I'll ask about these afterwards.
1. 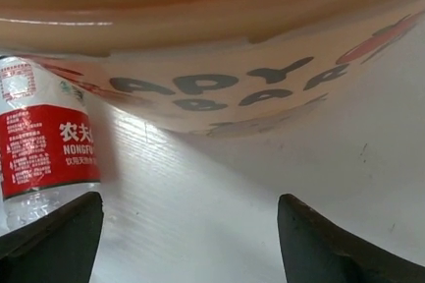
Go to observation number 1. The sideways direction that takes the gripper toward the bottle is left.
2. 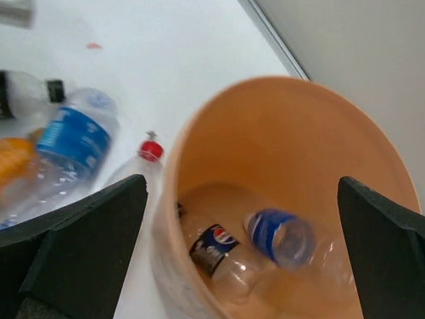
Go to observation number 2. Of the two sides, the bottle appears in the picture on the right.
